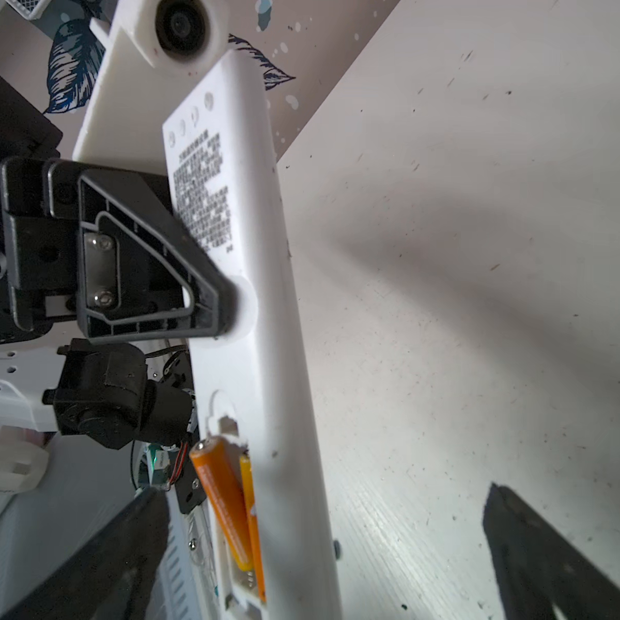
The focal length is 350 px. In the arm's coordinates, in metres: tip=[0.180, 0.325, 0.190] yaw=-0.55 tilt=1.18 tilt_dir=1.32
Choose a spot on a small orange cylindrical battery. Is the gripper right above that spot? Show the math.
Small orange cylindrical battery: at (210, 459)
Spot straight below the gripper: (488, 537)
Error right in the picture: about -0.038 m
Error up in the picture: about 0.013 m
Picture right, in the arm's axes = (cos(yaw), sin(yaw)) = (cos(-0.55), sin(-0.55)) = (0.853, -0.523)
Picture up, in the arm's axes = (-sin(yaw), cos(yaw)) = (0.523, 0.853)
Move = error right * picture right + error up * picture up = -0.038 * (0.853, -0.523) + 0.013 * (0.523, 0.853) = (-0.026, 0.031) m
Goal = tip + move = (0.180, 0.325) + (-0.026, 0.031) = (0.154, 0.356) m
Distance to move = sqrt((-0.026)^2 + 0.031^2) = 0.040 m
Lined up (within 0.02 m)? 0.040 >= 0.02, so no
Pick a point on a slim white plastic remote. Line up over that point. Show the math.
Slim white plastic remote: at (251, 371)
Spot straight below the gripper: (488, 537)
Error right in the picture: about -0.013 m
Error up in the picture: about 0.032 m
Picture right, in the arm's axes = (cos(yaw), sin(yaw)) = (cos(-0.55), sin(-0.55)) = (0.853, -0.523)
Picture up, in the arm's axes = (-sin(yaw), cos(yaw)) = (0.523, 0.853)
Move = error right * picture right + error up * picture up = -0.013 * (0.853, -0.523) + 0.032 * (0.523, 0.853) = (0.006, 0.034) m
Goal = tip + move = (0.180, 0.325) + (0.006, 0.034) = (0.186, 0.359) m
Distance to move = sqrt(0.006^2 + 0.034^2) = 0.035 m
Lined up already (within 0.02 m)? 0.035 >= 0.02, so no
